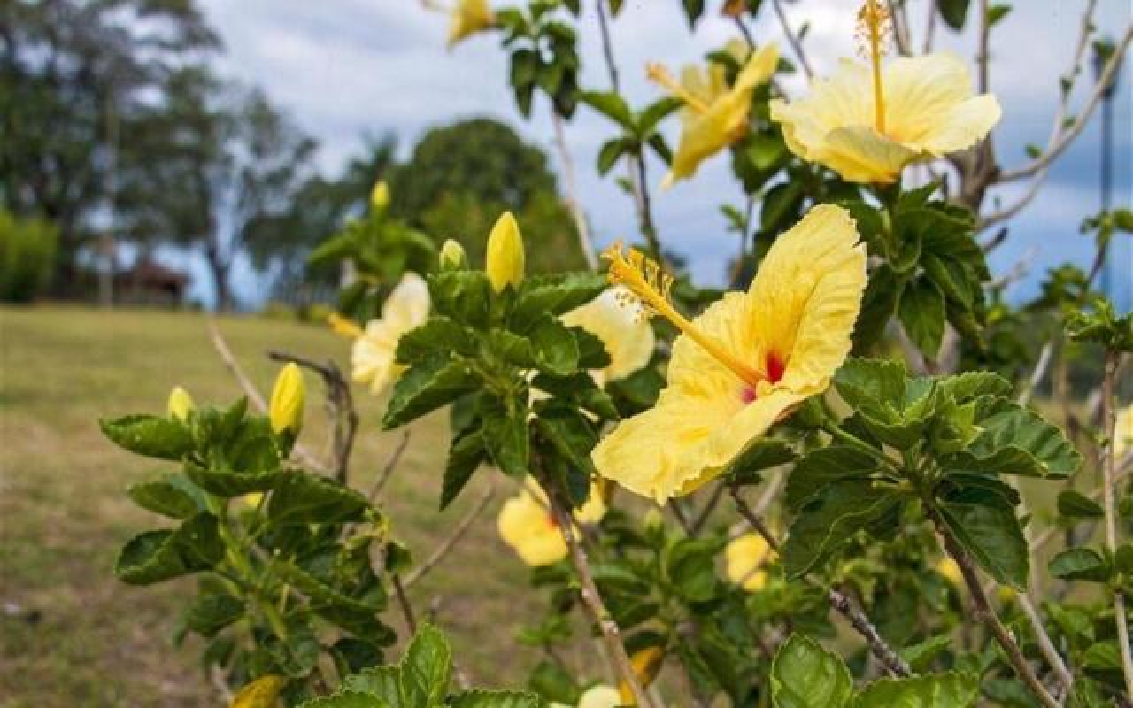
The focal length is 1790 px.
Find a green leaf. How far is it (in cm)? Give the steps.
Location: (1017, 443)
Opposite edges: (978, 436), (1080, 457)
Apparent size = sqrt((1080 - 978)^2 + (457 - 436)^2) = 104 px
Physical size ≈ 3.5 cm
Depth = focal length * physical size / apparent size = 1790 * 3.5 / 104 = 60.2 cm
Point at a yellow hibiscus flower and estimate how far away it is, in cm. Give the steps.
Location: (740, 356)
Opposite edges: (620, 484), (854, 225)
Apparent size = sqrt((854 - 620)^2 + (484 - 225)^2) = 349 px
Physical size ≈ 12.0 cm
Depth = focal length * physical size / apparent size = 1790 * 12.0 / 349 = 61.5 cm
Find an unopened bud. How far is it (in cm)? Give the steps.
Location: (505, 253)
Opposite edges: (501, 291), (507, 211)
Apparent size = sqrt((507 - 501)^2 + (291 - 211)^2) = 80 px
Physical size ≈ 3.3 cm
Depth = focal length * physical size / apparent size = 1790 * 3.3 / 80 = 73.8 cm
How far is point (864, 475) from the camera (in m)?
0.62
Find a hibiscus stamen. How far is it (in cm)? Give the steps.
Location: (661, 305)
Opposite edges: (608, 248), (755, 386)
Apparent size = sqrt((755 - 608)^2 + (386 - 248)^2) = 202 px
Physical size ≈ 7.1 cm
Depth = focal length * physical size / apparent size = 1790 * 7.1 / 202 = 62.9 cm
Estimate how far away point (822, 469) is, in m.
0.61
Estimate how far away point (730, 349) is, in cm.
63.3
